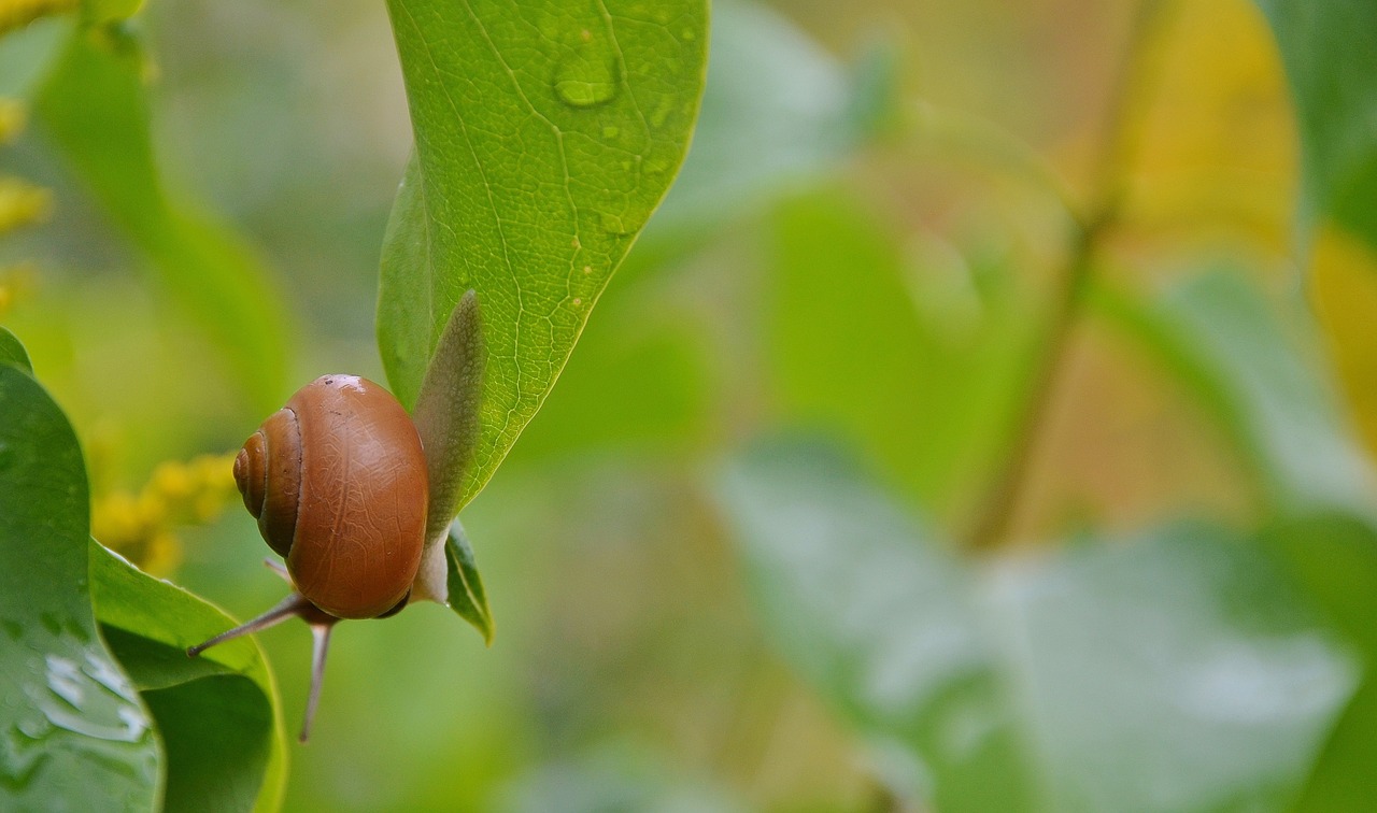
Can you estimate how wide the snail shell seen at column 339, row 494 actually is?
0.8 inches, roughly.
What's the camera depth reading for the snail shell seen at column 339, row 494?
The depth is 6.0 inches.
